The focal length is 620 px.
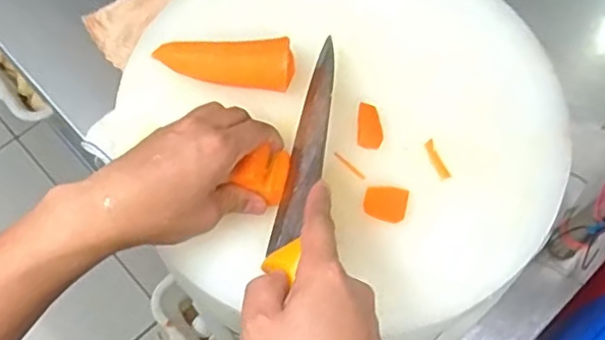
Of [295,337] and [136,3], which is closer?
[295,337]

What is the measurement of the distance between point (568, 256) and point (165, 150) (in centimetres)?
38.5

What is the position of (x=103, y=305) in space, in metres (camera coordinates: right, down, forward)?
(-0.432, 0.295, 1.341)

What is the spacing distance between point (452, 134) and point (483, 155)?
2.8 cm

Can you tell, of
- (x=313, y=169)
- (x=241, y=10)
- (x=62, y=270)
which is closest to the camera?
(x=62, y=270)

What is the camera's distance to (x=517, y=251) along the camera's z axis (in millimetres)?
458

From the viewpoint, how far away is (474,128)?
488mm

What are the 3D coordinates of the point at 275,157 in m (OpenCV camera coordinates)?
(-0.020, -0.009, 0.457)

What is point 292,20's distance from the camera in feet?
1.71

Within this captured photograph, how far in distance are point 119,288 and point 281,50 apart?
1015 millimetres

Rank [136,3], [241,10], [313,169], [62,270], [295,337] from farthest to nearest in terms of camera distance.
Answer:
[136,3] > [241,10] > [313,169] > [62,270] > [295,337]

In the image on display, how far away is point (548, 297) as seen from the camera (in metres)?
0.56

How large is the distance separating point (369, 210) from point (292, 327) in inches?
6.45

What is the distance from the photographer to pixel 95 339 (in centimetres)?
133.2

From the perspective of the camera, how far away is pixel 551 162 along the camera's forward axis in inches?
18.75

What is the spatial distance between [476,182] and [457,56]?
0.11m

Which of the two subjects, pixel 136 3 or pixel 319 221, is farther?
pixel 136 3

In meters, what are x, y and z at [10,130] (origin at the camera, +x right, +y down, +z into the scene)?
(-0.729, -0.098, 1.543)

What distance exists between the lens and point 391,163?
0.48m

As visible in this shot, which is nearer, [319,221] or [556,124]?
[319,221]

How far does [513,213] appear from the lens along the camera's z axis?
1.526 ft

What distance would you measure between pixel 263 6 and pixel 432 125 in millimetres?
176

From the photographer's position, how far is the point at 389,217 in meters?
0.46
